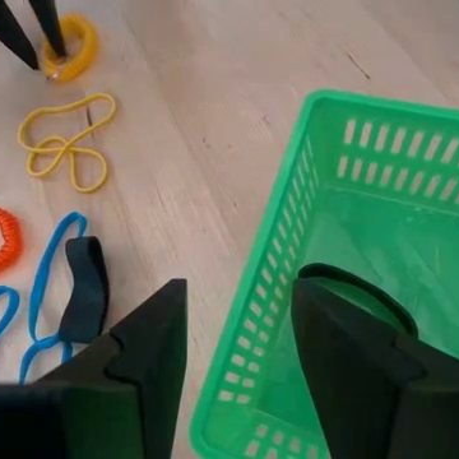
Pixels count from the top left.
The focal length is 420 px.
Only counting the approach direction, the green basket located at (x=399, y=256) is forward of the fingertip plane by 0.090 m.
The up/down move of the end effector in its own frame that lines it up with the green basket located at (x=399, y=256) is 0.029 m down.
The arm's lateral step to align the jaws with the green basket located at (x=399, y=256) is 0.084 m right.
